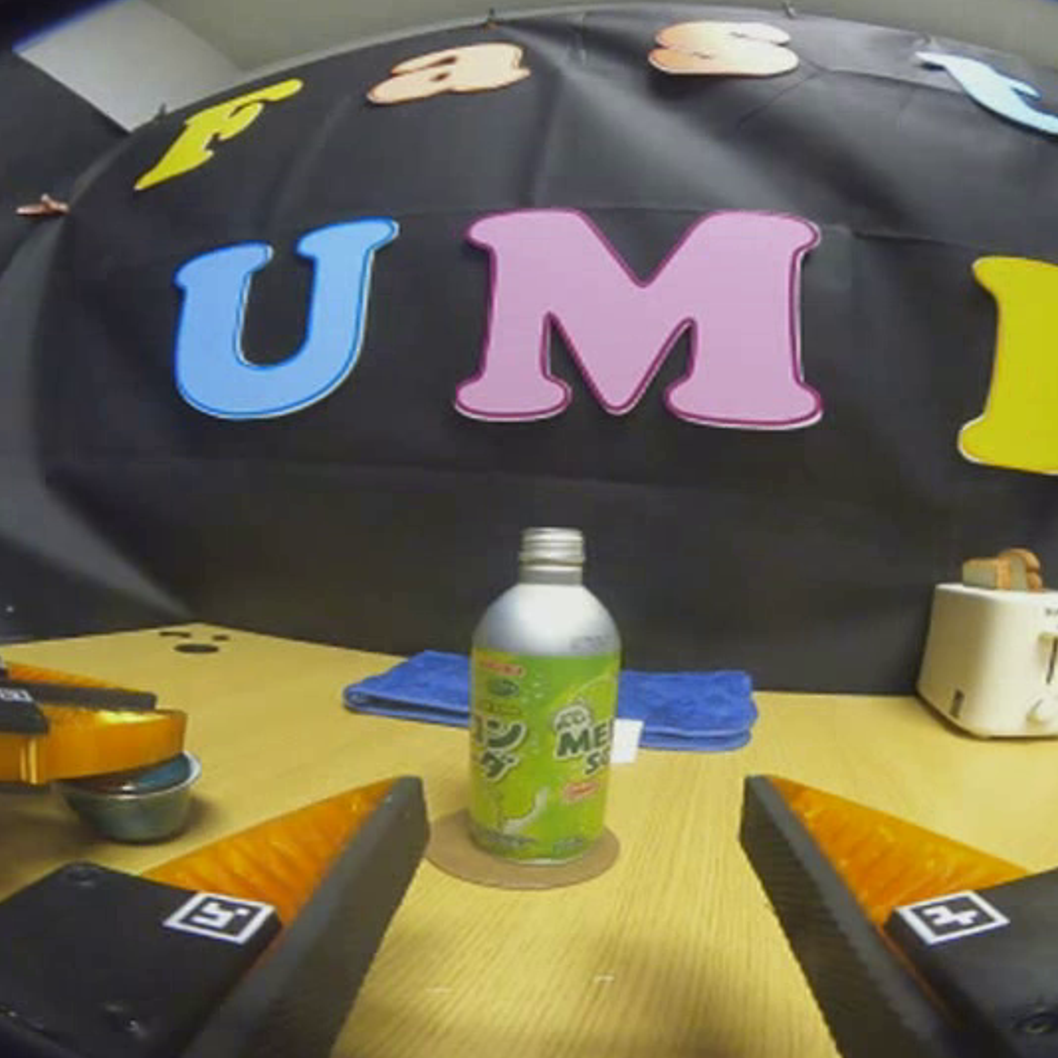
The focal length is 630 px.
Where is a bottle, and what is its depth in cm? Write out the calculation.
Pixel: (543, 710)
Opposite edges: (470, 695), (617, 700)
Size in the image = √((617 - 470)² + (700 - 695)²) = 147 px
Physical size ≈ 6.2 cm
Distance from the camera = focal length · physical size / size in the image = 630 · 6.2 / 147 = 26.6 cm
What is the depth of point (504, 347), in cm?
60.3
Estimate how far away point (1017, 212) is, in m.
0.48
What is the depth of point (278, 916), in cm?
7.5
